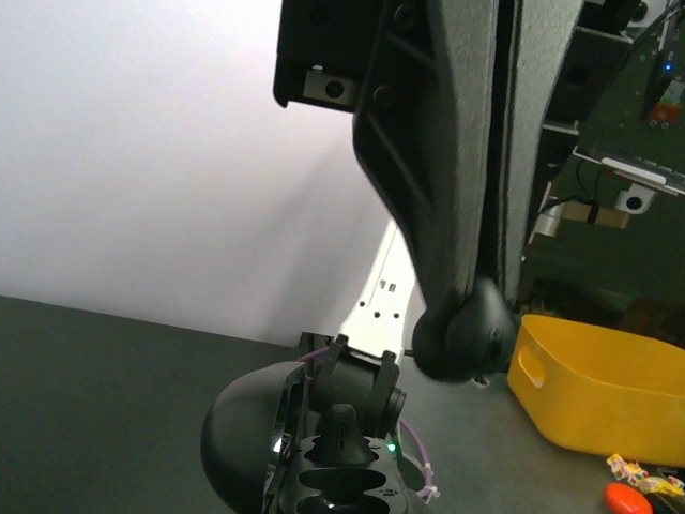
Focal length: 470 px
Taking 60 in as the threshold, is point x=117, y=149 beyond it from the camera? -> No.
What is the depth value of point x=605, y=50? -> Roughly 5.3 in.
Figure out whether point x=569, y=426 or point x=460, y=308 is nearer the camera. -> Point x=460, y=308.
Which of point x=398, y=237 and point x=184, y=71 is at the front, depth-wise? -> Point x=398, y=237.
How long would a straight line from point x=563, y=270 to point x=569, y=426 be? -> Roughly 96.6 in.
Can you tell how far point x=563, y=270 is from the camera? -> Roughly 111.2 in.
